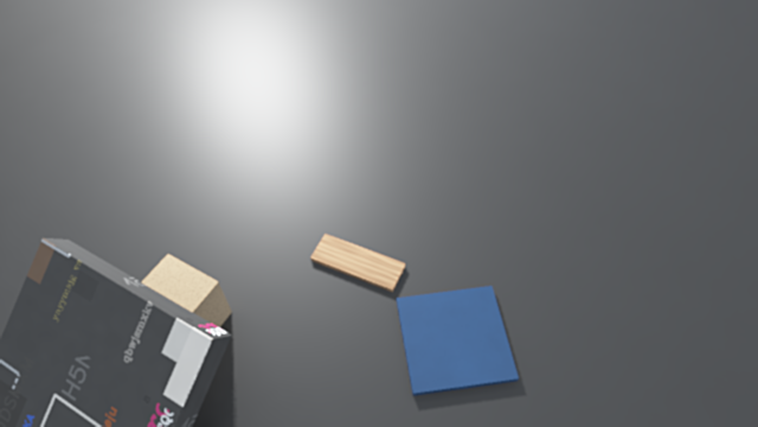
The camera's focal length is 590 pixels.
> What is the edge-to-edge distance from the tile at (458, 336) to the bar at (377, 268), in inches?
0.4 inches
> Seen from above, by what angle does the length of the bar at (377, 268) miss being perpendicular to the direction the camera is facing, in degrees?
24 deg
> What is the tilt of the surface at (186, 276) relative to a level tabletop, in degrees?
0 deg
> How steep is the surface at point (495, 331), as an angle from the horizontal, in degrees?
0 deg
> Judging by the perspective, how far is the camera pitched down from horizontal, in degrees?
53 deg
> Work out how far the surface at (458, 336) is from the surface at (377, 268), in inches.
3.8 inches
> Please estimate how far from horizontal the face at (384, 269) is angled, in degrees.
0 deg
